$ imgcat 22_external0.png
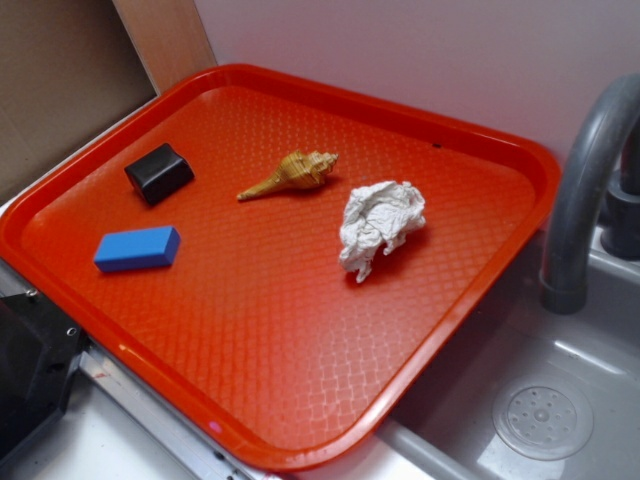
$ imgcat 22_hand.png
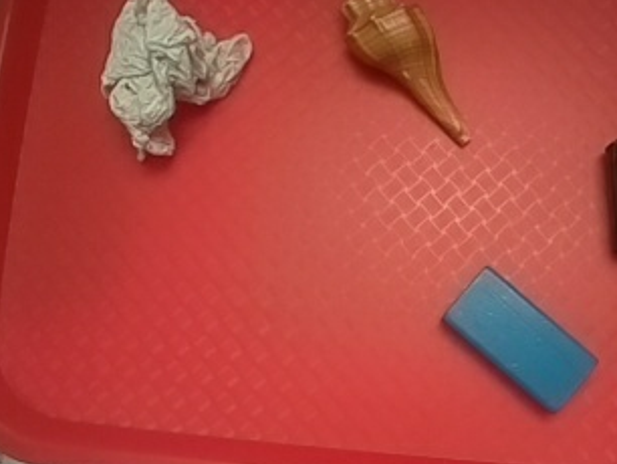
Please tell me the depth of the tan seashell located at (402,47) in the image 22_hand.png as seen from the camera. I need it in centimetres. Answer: Around 29.4 centimeters
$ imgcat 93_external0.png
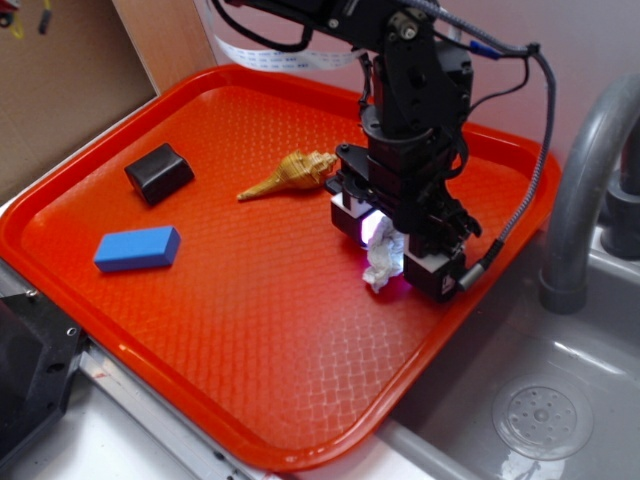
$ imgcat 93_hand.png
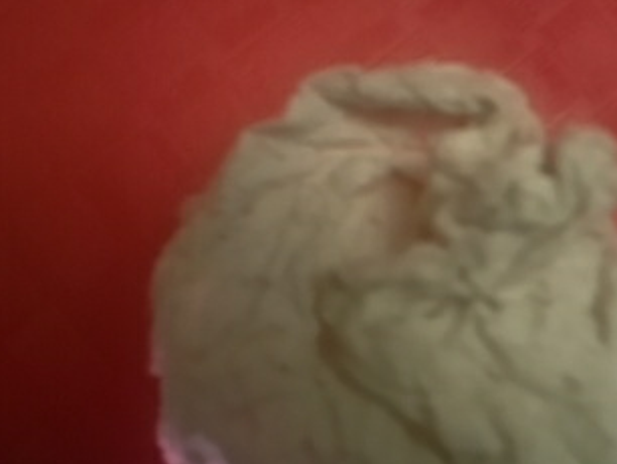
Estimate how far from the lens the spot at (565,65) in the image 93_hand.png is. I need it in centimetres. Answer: Around 7.4 centimeters
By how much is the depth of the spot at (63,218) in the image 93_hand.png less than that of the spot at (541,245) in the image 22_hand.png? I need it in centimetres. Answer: 21.5 centimeters
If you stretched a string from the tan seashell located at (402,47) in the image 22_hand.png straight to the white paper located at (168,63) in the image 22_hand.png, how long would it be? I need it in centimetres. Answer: Around 9.9 centimeters
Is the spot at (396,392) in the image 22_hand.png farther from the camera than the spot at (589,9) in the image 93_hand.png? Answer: Yes
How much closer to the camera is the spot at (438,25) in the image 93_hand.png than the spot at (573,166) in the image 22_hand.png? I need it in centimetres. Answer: 22.0 centimeters
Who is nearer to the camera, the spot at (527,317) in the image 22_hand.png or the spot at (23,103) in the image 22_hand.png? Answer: The spot at (527,317) in the image 22_hand.png
